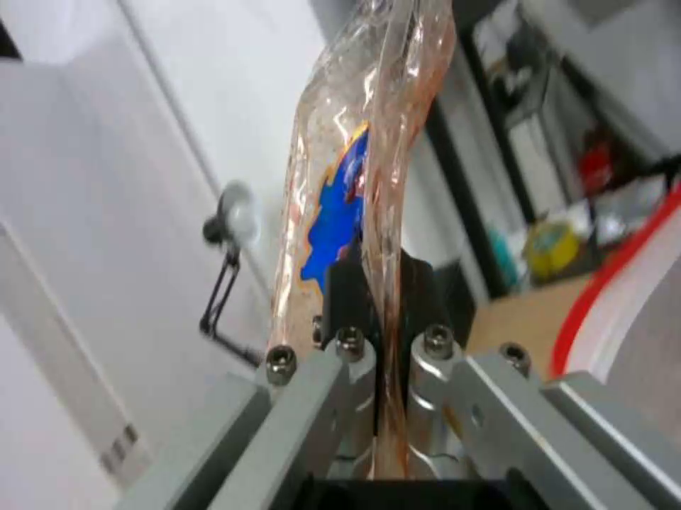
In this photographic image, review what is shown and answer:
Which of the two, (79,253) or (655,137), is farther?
(655,137)

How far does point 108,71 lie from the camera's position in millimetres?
1040

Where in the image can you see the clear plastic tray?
(355, 171)

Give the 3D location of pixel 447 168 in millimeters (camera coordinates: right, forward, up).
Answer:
(248, 807, 151)

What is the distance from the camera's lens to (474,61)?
3.949ft

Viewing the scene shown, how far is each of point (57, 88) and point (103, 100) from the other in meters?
0.117

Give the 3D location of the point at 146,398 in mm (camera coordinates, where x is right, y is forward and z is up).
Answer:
(-579, 1021, -322)

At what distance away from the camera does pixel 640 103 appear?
7.515 ft

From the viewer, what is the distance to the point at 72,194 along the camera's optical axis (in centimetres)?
100.4

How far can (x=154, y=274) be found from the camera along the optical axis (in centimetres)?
110.2

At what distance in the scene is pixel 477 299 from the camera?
2.661 feet

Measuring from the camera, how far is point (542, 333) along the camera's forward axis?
58.4cm

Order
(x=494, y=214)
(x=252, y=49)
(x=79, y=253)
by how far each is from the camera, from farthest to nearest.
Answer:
(x=494, y=214) > (x=79, y=253) > (x=252, y=49)

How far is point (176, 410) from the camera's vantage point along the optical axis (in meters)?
1.067

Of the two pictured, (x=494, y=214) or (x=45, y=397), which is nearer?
(x=45, y=397)

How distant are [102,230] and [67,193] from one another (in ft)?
0.379

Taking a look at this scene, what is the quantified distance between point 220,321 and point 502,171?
3.601 ft

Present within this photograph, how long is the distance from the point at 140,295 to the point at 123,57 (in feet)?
1.733
